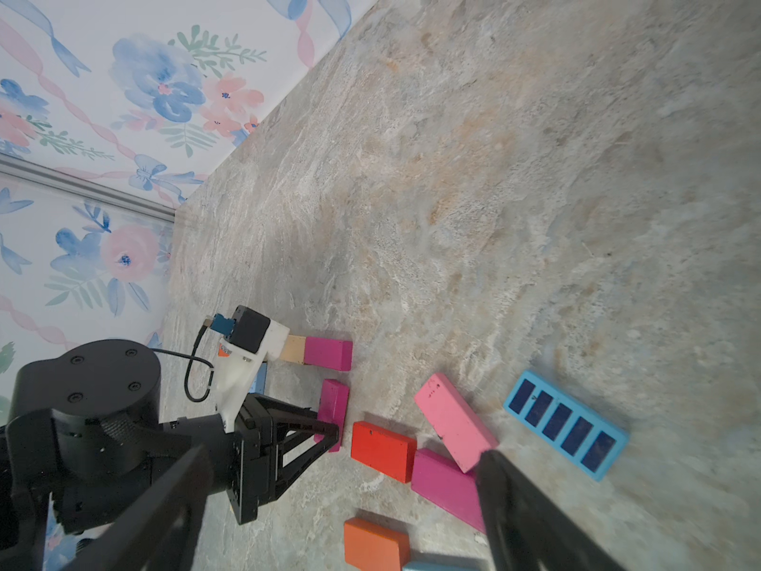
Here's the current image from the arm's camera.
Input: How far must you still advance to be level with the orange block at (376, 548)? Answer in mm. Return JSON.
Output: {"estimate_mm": 85}
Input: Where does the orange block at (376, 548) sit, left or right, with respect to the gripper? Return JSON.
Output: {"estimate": "right"}
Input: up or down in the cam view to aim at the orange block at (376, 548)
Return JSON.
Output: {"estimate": "down"}
